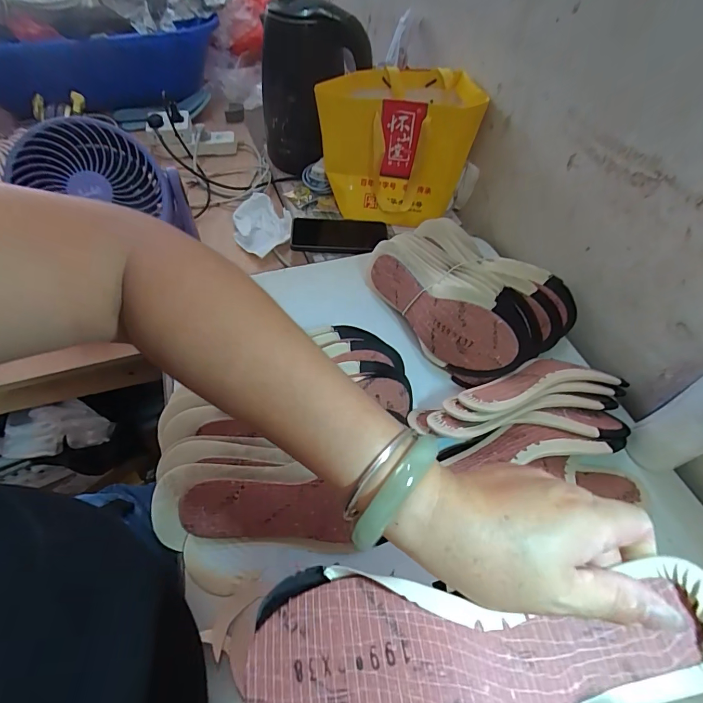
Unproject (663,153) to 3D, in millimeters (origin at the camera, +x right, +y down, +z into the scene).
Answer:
(312, -198, 407)

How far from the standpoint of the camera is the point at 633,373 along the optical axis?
0.487 meters

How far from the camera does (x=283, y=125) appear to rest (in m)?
0.727

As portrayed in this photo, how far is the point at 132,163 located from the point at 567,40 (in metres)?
0.560

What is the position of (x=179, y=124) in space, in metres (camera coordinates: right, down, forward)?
(-0.354, -0.466, 0.837)

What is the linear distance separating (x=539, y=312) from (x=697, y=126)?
0.730ft

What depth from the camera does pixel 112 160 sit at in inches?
20.32

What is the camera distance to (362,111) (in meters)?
0.633

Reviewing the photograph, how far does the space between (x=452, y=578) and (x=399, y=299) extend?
39.3cm

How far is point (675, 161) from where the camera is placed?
0.400m

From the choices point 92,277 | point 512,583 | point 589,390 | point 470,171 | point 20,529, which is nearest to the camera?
point 512,583

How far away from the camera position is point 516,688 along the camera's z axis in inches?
6.98

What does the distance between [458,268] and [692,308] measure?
24.4 cm

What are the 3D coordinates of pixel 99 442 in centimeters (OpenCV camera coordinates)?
(-52.6, 19.0, 84.9)

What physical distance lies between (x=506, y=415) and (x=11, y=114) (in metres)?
1.167

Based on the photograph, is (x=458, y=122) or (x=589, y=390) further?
(x=458, y=122)

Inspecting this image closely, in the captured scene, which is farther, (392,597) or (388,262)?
(388,262)

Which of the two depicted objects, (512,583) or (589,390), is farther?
(589,390)

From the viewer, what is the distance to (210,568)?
0.371 meters

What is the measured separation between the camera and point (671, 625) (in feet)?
0.630

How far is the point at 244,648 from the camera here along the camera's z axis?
335mm

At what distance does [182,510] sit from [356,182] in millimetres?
562

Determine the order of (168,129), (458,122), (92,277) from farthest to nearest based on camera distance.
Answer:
(168,129) > (458,122) > (92,277)
